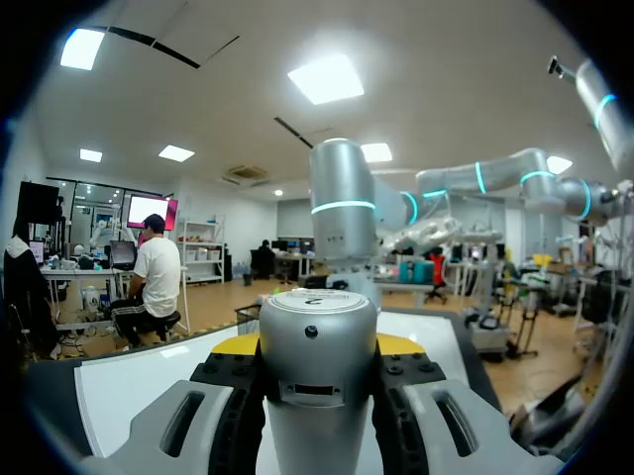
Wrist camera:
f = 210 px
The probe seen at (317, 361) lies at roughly seven centimetres from the camera.
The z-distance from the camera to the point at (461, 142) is two hundred thirty-five centimetres.
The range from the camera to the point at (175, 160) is three hundred fifteen centimetres.
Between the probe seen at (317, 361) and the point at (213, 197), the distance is five hundred sixty-one centimetres.
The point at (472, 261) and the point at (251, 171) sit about five hundred thirty-one centimetres from each other.
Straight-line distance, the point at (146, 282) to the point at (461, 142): four hundred two centimetres.
